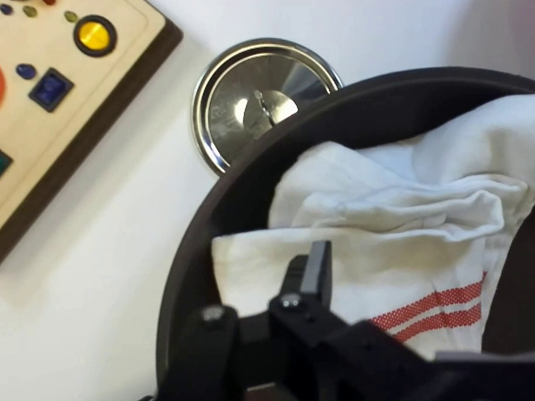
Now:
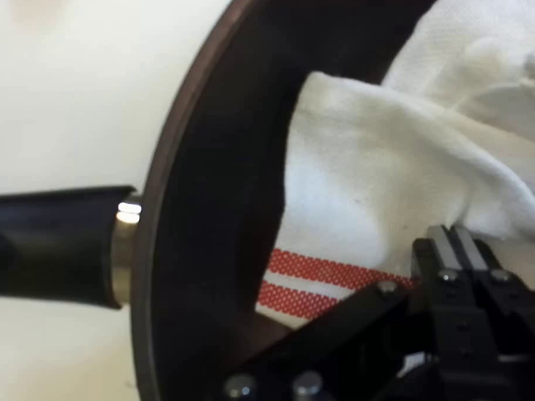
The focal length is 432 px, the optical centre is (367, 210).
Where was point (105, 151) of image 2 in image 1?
[110, 370]
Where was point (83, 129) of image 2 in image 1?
[89, 363]
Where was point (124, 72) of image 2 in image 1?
[101, 317]
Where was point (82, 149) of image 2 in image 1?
[94, 376]
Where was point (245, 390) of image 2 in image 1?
on the gripper
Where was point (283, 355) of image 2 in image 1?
on the gripper
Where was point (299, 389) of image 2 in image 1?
on the gripper
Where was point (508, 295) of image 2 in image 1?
on the gripper
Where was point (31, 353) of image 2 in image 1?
out of view
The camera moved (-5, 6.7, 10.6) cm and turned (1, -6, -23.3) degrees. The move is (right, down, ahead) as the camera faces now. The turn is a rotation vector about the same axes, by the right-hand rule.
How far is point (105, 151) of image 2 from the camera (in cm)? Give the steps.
Match in image 1: (110, 370)
Lens distortion: small
Without the rotation = (110, 370) rotated by (-1, 6, 23.3) degrees = (126, 269)
Parallax in y = 269 - 151 = 118 px
Pixels from centre = 269 - 210 = 59 px
Depth = (focal length * move down - pixels from centre * move ahead) / parallax = (432 * 6.7 - 59 * 10.6) / 118 = (2894.4 - 625.4) / 118 = 2269 / 118 = 19.2 cm
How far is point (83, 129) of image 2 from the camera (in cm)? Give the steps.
Match in image 1: (89, 363)
Lens distortion: small
Without the rotation = (89, 363) rotated by (-1, 6, 23.3) degrees = (111, 255)
Parallax in y = 255 - 129 = 126 px
Pixels from centre = 255 - 210 = 45 px
Depth = (focal length * move down - pixels from centre * move ahead) / parallax = (432 * 6.7 - 45 * 10.6) / 126 = (2894.4 - 477) / 126 = 2417.4 / 126 = 19.2 cm
